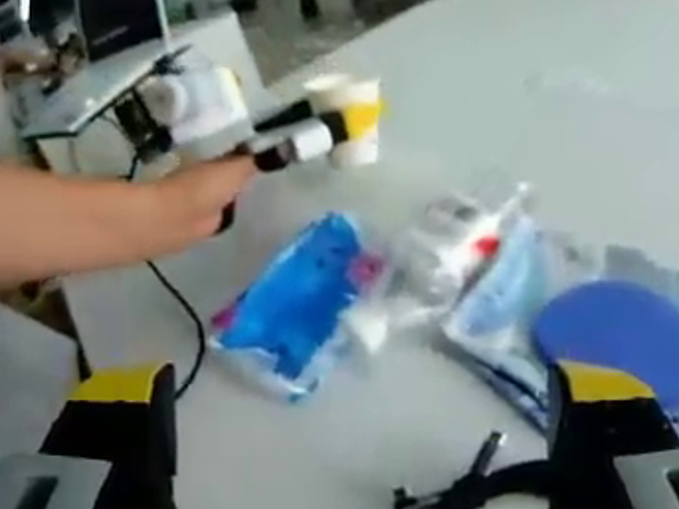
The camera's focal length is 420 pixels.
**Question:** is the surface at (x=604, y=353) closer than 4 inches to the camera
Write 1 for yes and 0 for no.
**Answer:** 0

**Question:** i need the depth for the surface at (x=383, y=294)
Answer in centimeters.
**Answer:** Approximately 29 centimeters.

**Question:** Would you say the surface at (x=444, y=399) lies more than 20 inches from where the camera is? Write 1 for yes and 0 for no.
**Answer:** 0

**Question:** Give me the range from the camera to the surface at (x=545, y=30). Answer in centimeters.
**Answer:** Approximately 59 centimeters.

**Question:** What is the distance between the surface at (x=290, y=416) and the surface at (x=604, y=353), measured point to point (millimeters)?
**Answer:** Approximately 194 millimeters.

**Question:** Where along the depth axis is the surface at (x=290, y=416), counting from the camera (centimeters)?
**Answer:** Approximately 26 centimeters.

